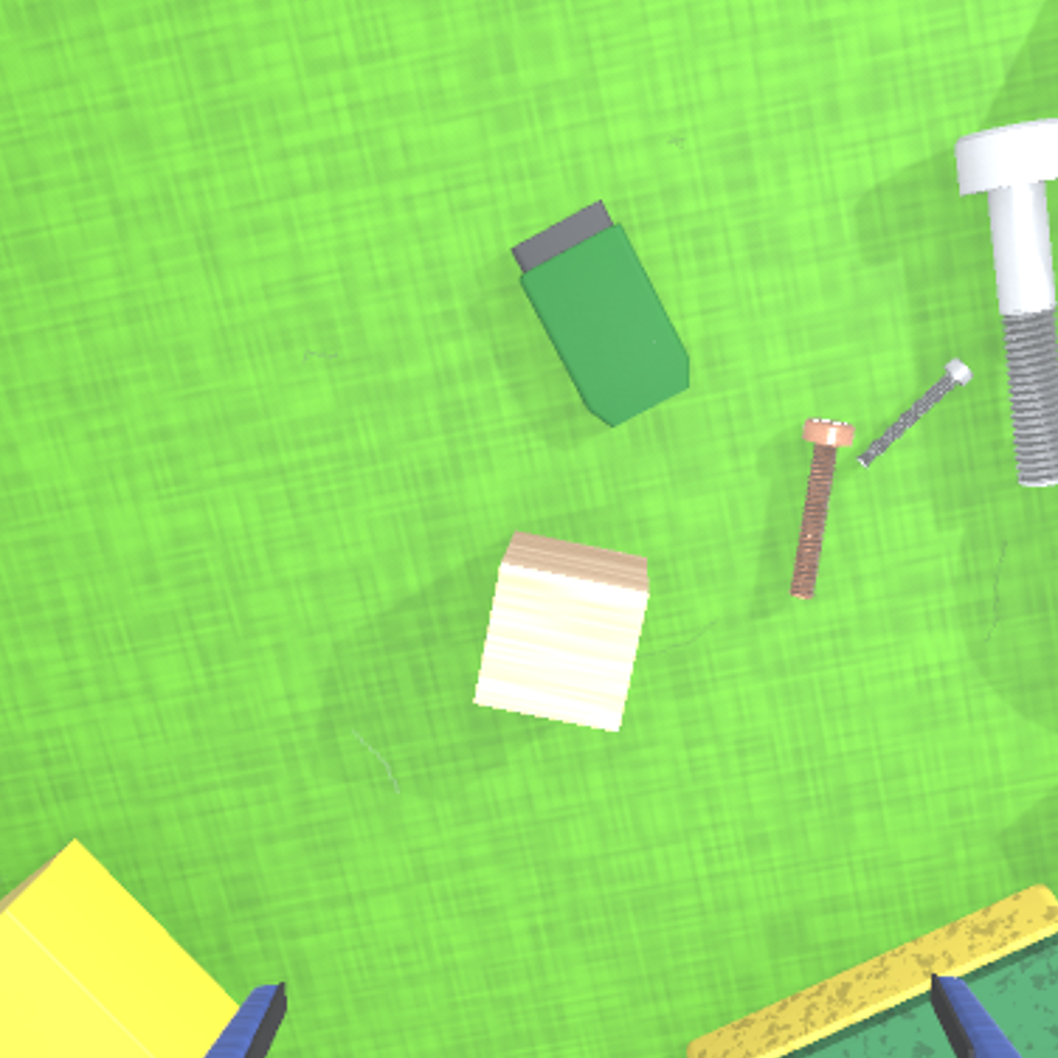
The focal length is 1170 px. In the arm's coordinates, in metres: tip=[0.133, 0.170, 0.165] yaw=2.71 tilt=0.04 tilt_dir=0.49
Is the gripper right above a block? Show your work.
Block: at (564, 631)
Spot straight below the gripper: (616, 712)
Error right in the image ~ -0.011 m
Error up in the image ~ 0.030 m
Image right, in the arm's axes = (cos(yaw), sin(yaw)) = (cos(2.71), sin(2.71)) = (-0.908, 0.418)
Image up, in the arm's axes = (-sin(yaw), cos(yaw)) = (-0.418, -0.908)
Move = error right * image right + error up * image up = -0.011 * (-0.908, 0.418) + 0.030 * (-0.418, -0.908) = (-0.003, -0.032) m
Goal = tip + move = (0.133, 0.170) + (-0.003, -0.032) = (0.130, 0.138) m
Length of the move = sqrt((-0.003)**2 + (-0.032)**2) = 0.032 m
Lined up (within 0.02 m)? 0.032 >= 0.02, so no
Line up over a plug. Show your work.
Plug: at (603, 316)
Spot straight below the gripper: (616, 712)
Error right in the image ~ -0.001 m
Error up in the image ~ 0.096 m
Image right, in the arm's axes = (cos(yaw), sin(yaw)) = (cos(2.71), sin(2.71)) = (-0.908, 0.418)
Image up, in the arm's axes = (-sin(yaw), cos(yaw)) = (-0.418, -0.908)
Move = error right * image right + error up * image up = -0.001 * (-0.908, 0.418) + 0.096 * (-0.418, -0.908) = (-0.039, -0.088) m
Goal = tip + move = (0.133, 0.170) + (-0.039, -0.088) = (0.094, 0.082) m
Length of the move = sqrt((-0.039)**2 + (-0.088)**2) = 0.096 m
Lined up already (within 0.02 m)? 0.096 >= 0.02, so no
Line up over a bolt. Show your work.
Bolt: at (817, 499)
Spot straight below the gripper: (616, 712)
Error right in the image ~ 0.046 m
Error up in the image ~ 0.054 m
Image right, in the arm's axes = (cos(yaw), sin(yaw)) = (cos(2.71), sin(2.71)) = (-0.908, 0.418)
Image up, in the arm's axes = (-sin(yaw), cos(yaw)) = (-0.418, -0.908)
Move = error right * image right + error up * image up = 0.046 * (-0.908, 0.418) + 0.054 * (-0.418, -0.908) = (-0.064, -0.030) m
Goal = tip + move = (0.133, 0.170) + (-0.064, -0.030) = (0.069, 0.140) m
Length of the move = sqrt((-0.064)**2 + (-0.030)**2) = 0.071 m
Lined up already (within 0.02 m)? 0.071 >= 0.02, so no
